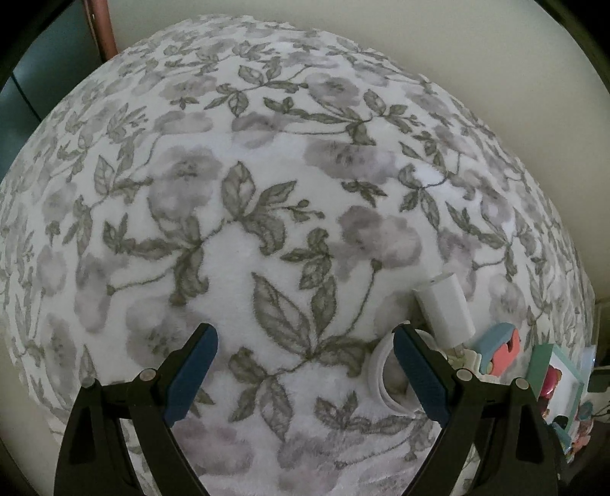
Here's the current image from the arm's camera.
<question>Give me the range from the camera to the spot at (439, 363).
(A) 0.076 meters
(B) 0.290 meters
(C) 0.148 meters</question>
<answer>A</answer>
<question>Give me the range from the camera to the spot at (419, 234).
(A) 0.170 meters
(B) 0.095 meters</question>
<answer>A</answer>
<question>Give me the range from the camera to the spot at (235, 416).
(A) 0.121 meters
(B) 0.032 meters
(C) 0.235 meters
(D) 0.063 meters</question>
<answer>A</answer>
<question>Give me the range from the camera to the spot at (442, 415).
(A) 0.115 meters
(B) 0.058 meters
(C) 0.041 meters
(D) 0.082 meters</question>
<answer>B</answer>
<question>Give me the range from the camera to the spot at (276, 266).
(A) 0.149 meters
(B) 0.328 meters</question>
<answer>A</answer>
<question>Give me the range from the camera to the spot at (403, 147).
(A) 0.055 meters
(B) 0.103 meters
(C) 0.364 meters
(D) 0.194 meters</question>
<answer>D</answer>
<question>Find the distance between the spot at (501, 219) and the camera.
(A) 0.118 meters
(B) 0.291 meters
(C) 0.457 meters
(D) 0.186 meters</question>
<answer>D</answer>
